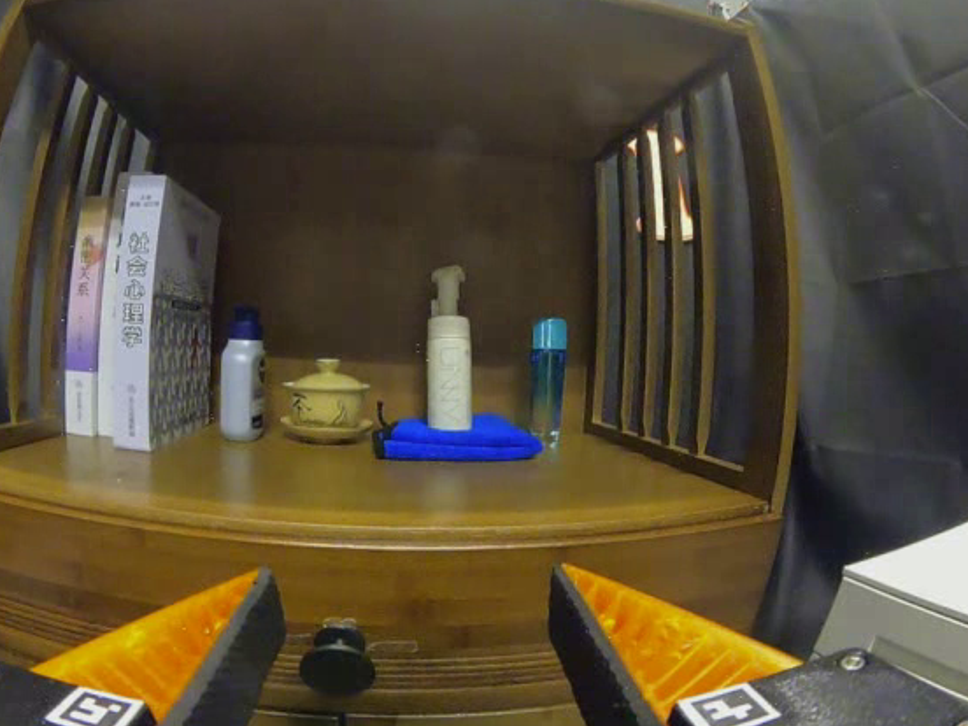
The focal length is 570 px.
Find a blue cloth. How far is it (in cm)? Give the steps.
Pixel: (479, 444)
Opposite edges: (384, 437), (535, 437)
Apparent size = 535 - 384 = 151 px
True size ≈ 12.6 cm
Distance from the camera = focal length · true size / apparent size = 570 · 12.6 / 151 = 47.6 cm
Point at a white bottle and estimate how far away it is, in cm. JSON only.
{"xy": [448, 325], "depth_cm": 54.8}
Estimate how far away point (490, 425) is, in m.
0.53
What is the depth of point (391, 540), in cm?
28.2
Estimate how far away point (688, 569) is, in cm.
28.8
